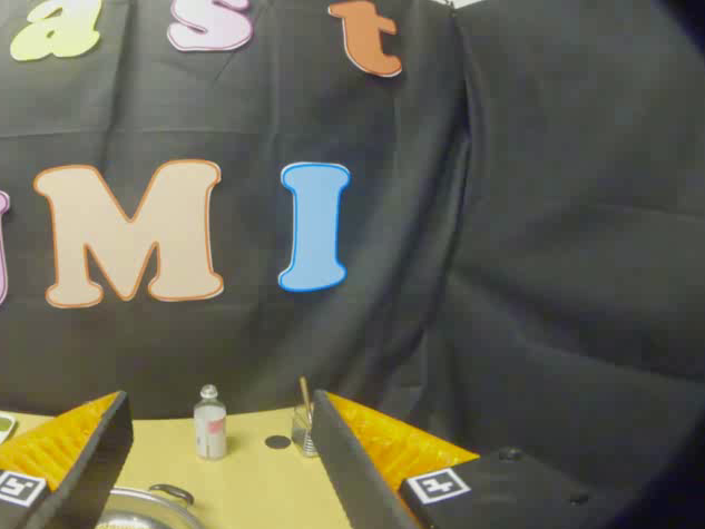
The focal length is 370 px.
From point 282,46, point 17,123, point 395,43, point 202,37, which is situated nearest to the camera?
point 17,123

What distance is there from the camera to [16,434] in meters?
0.426

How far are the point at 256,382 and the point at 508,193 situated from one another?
822 millimetres

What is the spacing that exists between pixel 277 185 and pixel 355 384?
60.8cm

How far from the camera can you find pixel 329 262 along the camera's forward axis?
2.602ft

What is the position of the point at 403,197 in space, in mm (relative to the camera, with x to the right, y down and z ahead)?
(134, -181, 871)

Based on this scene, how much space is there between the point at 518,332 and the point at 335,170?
0.622 m

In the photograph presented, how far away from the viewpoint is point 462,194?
99.4 centimetres

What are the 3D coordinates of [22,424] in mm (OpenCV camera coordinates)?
(-685, 448, 467)

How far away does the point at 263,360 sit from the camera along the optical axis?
2.527ft

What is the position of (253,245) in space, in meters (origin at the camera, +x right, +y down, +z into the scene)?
(-0.198, -0.043, 0.697)

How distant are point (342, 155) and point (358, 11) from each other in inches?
19.05

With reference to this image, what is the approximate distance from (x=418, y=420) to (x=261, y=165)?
933 millimetres

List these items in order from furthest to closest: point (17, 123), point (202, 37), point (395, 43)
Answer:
point (395, 43)
point (202, 37)
point (17, 123)

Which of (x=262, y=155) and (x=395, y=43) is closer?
(x=262, y=155)

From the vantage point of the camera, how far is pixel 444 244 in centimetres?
98.8

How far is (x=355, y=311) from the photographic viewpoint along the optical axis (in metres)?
0.850

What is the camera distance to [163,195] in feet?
1.904

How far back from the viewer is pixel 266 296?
0.737 meters

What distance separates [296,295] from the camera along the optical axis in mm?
774

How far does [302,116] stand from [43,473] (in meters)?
0.768

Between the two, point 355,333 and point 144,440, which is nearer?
point 144,440

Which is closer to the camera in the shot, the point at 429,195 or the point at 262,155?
the point at 262,155
